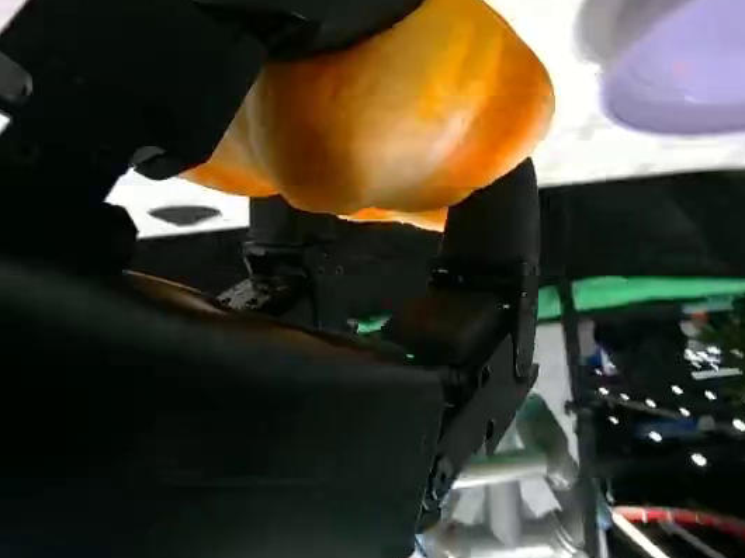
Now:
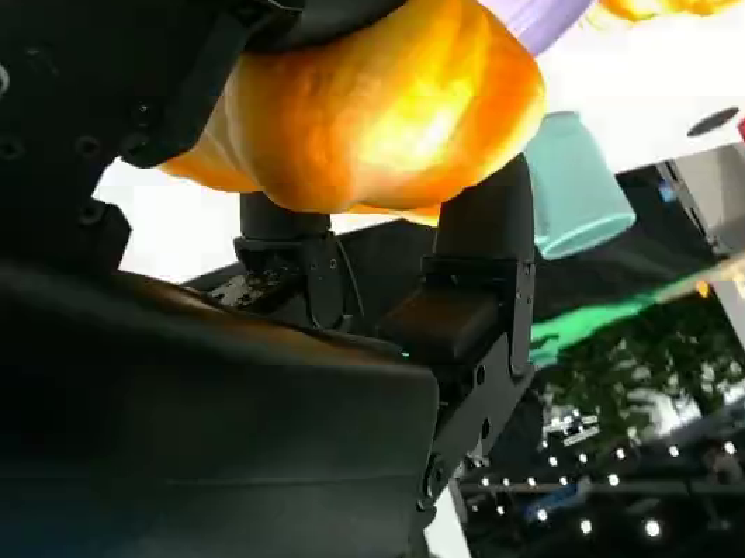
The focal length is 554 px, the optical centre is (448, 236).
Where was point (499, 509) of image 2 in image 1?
[613, 419]
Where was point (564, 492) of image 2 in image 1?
[683, 423]
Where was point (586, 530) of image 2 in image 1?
[700, 463]
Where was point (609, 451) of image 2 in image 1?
[744, 398]
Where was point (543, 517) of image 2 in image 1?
[656, 439]
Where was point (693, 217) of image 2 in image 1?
out of view
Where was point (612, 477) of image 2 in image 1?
[738, 422]
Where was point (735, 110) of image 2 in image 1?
out of view
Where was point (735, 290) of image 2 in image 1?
out of view
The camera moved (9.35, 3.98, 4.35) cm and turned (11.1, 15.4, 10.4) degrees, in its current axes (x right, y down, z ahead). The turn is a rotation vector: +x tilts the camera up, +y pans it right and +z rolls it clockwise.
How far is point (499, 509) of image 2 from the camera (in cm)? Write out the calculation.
Match in image 1: (613, 419)
Lens distortion: small
Without the rotation = (613, 419) rotated by (-11.1, -15.4, -10.4) degrees = (507, 513)
Shift in x = 507 - 499 = 8 px, too small to triangulate
Depth ~ 416.3 cm
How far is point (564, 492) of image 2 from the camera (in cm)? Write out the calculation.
Match in image 1: (683, 423)
Lens distortion: small
Without the rotation = (683, 423) rotated by (-11.1, -15.4, -10.4) degrees = (572, 497)
Shift in x = 572 - 564 = 8 px, too small to triangulate
Depth ~ 411.4 cm
